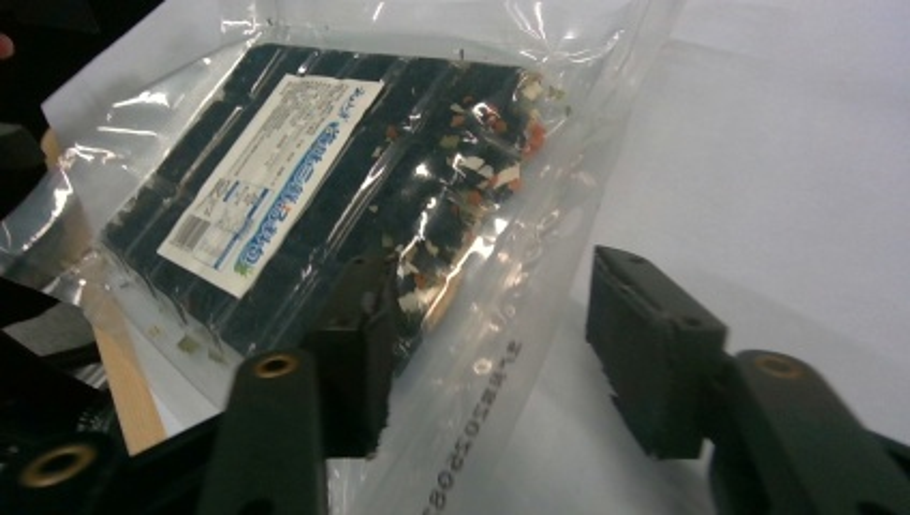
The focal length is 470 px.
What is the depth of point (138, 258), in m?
0.188
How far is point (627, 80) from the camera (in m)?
0.160
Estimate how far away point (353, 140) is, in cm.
16.8
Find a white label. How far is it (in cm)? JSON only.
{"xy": [256, 192], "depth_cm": 17.5}
